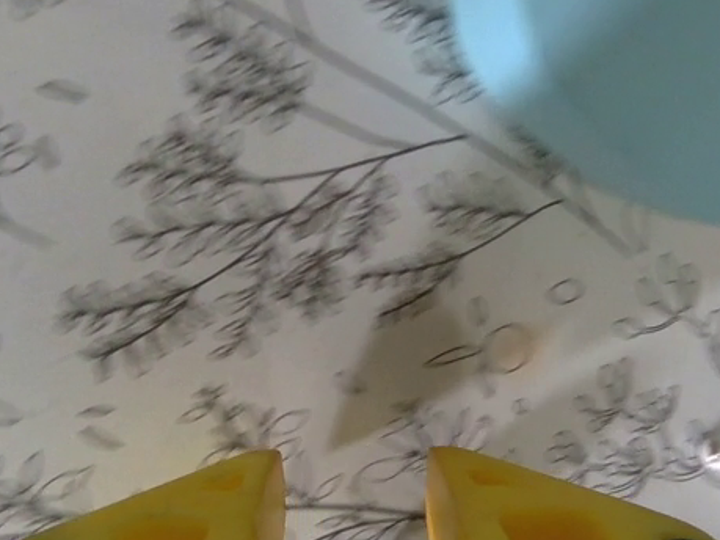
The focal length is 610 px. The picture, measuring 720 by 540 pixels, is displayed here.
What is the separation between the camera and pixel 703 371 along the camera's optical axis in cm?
11.9

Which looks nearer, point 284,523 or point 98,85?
point 98,85

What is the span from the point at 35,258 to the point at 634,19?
0.079m

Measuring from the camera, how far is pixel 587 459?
0.382ft

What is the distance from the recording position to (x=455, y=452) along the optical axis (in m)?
0.088

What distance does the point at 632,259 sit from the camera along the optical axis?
0.350ft

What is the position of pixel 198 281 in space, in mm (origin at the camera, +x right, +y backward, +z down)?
(-23, -86, 2)

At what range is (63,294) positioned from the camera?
82 mm

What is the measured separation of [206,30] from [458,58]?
0.117 feet

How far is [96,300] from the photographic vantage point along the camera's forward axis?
0.083m

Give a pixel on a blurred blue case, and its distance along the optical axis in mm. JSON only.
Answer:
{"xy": [659, 27], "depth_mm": 68}

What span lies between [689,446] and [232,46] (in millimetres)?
113

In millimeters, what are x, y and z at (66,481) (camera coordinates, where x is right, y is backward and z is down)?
(-43, -89, 31)

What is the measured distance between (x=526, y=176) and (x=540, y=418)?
44 mm

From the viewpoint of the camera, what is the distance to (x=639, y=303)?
0.360ft

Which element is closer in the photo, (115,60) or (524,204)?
(115,60)

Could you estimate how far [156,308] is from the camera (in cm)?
8.6

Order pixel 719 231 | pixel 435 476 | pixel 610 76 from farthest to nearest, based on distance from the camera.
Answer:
pixel 719 231 > pixel 435 476 > pixel 610 76
